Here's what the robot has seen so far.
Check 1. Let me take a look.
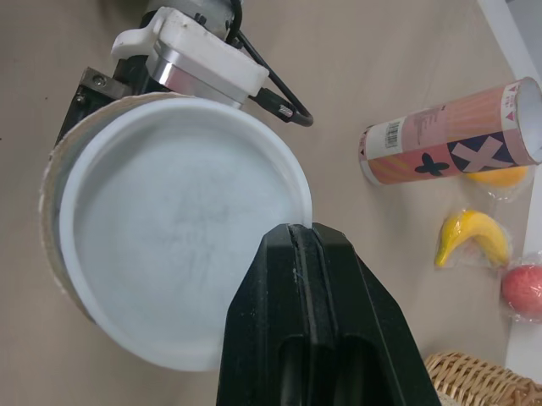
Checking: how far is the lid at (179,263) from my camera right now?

Approximately 10.0 cm.

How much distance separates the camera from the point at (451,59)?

It's about 46.3 cm away.

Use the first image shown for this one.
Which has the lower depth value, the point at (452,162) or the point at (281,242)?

the point at (281,242)

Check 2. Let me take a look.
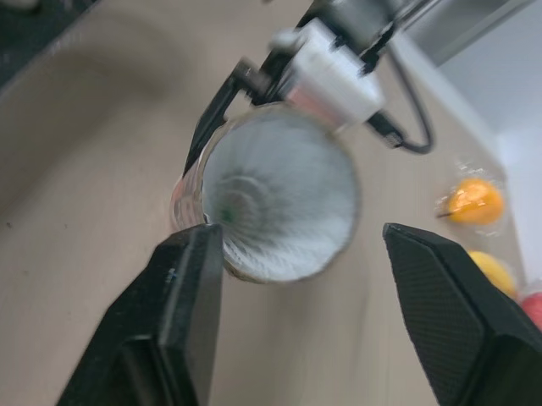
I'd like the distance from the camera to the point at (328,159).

Maybe 14.9 cm.

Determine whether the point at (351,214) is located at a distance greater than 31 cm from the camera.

No.

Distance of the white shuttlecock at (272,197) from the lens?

Approximately 16.6 cm.

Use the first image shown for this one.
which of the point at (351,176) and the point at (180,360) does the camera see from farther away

The point at (351,176) is deeper.

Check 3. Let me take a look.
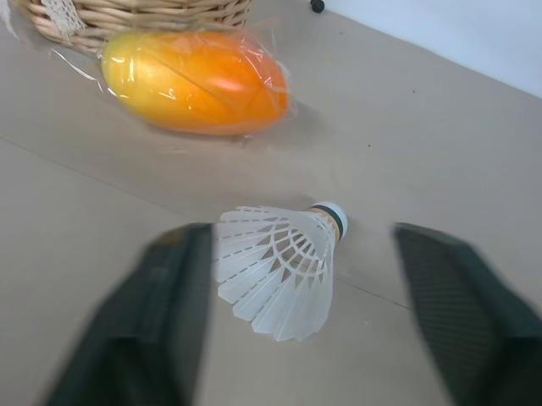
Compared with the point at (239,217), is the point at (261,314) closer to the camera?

Yes.

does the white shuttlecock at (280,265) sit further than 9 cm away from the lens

Yes.

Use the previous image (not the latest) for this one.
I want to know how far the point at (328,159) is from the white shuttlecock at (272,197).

About 3.4 cm, straight-line.

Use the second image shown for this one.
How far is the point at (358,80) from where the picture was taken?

It's about 15.9 cm away.

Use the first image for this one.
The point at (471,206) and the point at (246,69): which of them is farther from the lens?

That's the point at (471,206).

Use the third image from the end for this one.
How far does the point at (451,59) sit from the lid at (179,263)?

approx 50.9 cm

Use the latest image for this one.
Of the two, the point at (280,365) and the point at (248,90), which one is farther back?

I'd go with the point at (248,90).

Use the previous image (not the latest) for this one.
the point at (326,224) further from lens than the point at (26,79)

No.

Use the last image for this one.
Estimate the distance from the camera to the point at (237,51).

Depth: 18.1 cm.

